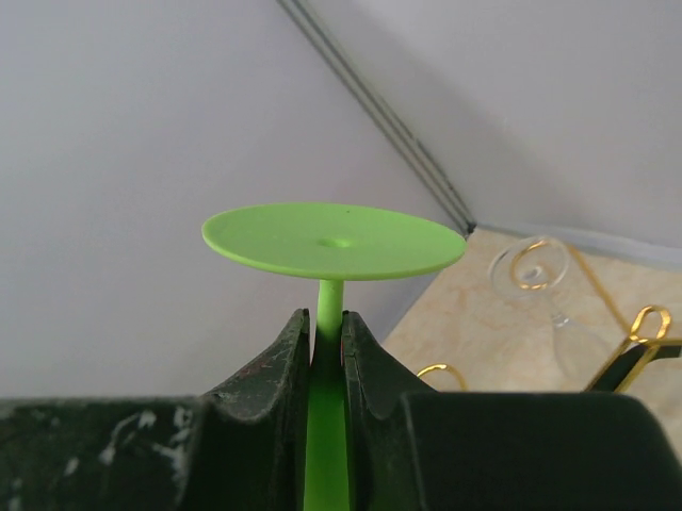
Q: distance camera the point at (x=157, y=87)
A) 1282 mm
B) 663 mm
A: B
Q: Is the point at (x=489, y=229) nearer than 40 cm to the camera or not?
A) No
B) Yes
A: A
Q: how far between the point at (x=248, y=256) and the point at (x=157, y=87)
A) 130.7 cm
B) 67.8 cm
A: B
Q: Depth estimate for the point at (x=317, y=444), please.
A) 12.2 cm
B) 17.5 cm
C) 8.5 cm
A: A
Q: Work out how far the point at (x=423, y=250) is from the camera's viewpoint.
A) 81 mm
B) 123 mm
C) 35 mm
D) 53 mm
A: B
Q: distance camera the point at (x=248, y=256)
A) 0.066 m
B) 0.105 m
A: B
